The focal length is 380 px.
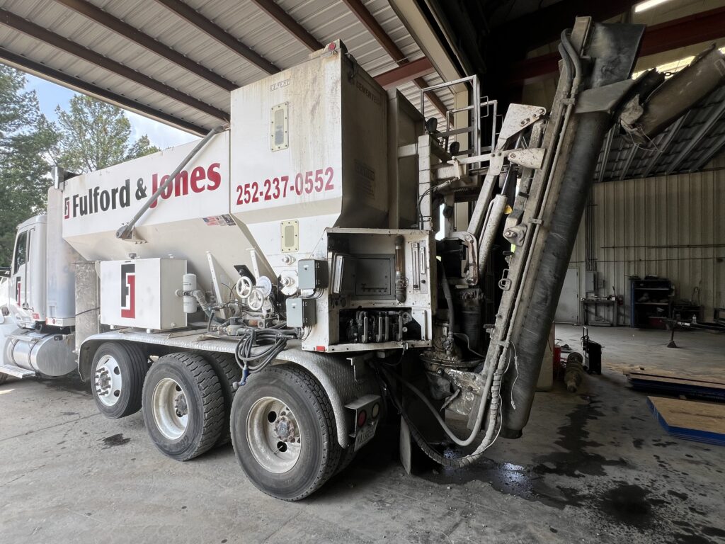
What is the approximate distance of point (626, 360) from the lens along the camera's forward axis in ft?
29.4

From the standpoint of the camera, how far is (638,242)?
15539mm

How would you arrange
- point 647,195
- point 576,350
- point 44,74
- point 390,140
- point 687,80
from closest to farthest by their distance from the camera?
point 687,80 < point 390,140 < point 44,74 < point 576,350 < point 647,195

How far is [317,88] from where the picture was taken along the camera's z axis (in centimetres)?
314

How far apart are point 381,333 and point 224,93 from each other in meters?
7.08

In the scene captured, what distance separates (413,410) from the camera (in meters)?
3.54

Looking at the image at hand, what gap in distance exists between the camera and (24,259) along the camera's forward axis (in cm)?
627

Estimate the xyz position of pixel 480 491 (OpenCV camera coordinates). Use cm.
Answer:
(100, 185, 324)

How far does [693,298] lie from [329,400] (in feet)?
57.6

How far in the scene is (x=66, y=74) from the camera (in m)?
6.79

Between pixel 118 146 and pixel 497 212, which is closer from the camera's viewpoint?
pixel 497 212

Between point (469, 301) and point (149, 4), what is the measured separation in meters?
6.03

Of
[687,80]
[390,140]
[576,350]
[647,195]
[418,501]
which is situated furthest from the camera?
[647,195]

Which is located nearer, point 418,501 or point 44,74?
point 418,501

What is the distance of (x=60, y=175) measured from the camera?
5.54 metres

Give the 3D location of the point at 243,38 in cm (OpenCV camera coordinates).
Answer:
(-196, -382, 629)

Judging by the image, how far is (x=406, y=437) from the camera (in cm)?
347

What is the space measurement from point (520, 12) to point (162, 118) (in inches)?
298

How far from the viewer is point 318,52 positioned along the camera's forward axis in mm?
3197

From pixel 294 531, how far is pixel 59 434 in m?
3.58

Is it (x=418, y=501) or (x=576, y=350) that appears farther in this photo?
(x=576, y=350)

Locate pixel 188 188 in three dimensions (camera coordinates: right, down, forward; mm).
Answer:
(-1827, -882, 4031)

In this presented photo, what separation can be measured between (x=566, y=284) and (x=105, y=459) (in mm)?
16818
